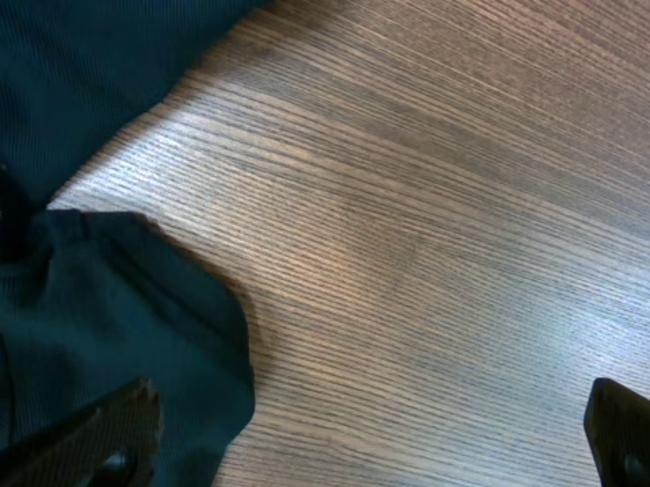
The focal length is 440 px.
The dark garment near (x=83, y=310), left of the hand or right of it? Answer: left
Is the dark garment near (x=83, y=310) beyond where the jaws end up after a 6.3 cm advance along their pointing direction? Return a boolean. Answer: false
